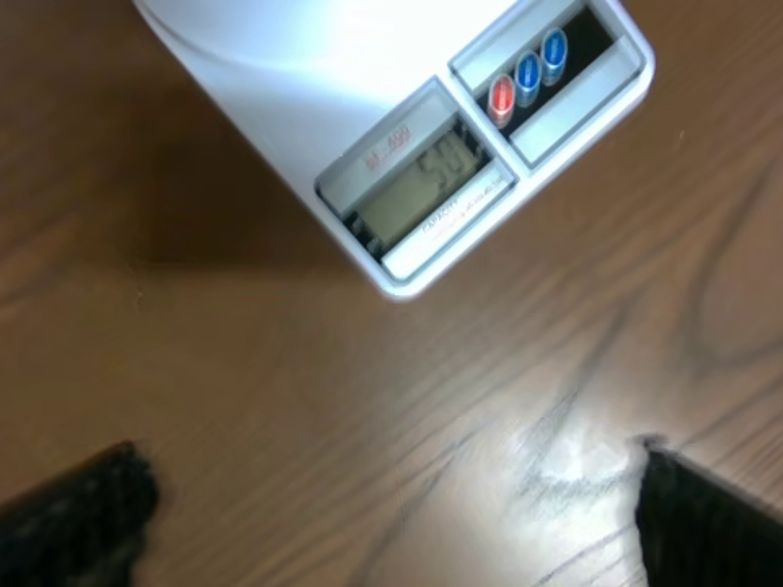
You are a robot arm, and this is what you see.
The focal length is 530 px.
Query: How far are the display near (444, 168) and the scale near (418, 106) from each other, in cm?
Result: ~2.7 centimeters
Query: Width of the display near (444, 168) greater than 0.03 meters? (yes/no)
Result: no
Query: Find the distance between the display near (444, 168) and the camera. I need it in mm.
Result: ~219 millimeters
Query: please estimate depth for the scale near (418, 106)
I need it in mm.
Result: ~215 millimeters
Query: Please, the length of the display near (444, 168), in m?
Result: ~0.053 meters
